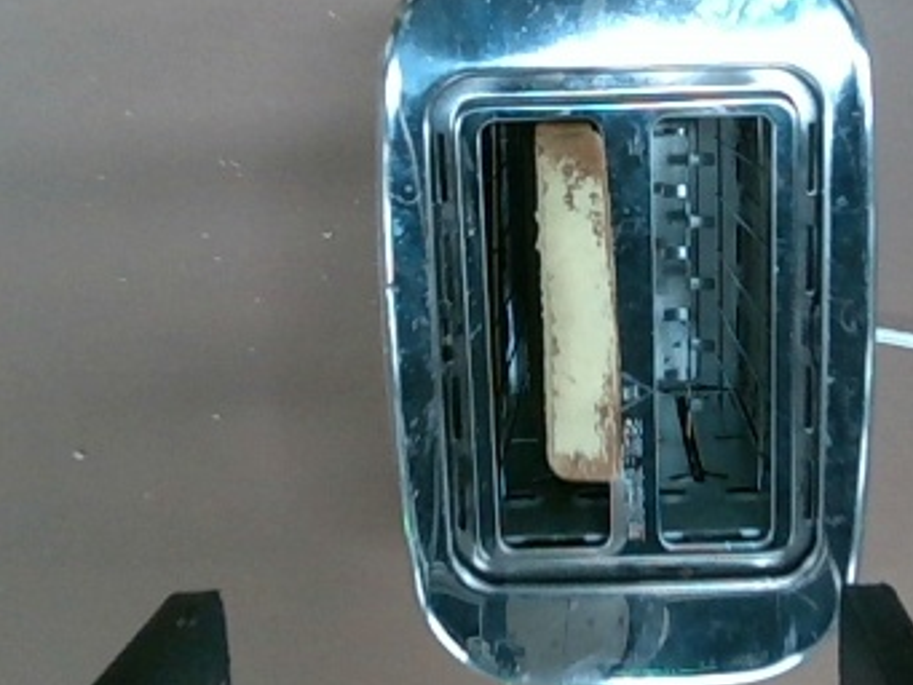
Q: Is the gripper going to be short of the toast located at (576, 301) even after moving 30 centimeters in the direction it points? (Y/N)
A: N
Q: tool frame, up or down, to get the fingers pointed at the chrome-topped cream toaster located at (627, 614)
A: down
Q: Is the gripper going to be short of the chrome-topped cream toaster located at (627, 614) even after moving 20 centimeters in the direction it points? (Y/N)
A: N
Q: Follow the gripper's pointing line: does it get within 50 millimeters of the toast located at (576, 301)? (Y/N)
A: Y
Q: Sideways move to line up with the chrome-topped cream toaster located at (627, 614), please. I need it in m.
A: 0.020 meters right
